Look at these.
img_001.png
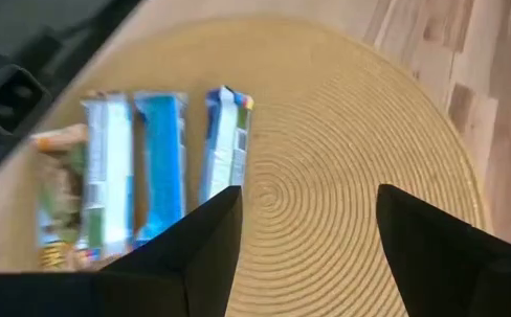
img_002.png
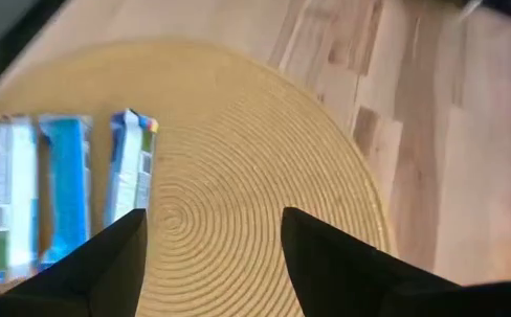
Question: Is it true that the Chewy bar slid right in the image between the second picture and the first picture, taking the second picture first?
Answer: Yes

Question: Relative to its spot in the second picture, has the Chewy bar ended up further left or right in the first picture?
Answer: Right

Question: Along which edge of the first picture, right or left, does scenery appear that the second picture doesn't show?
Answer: Left

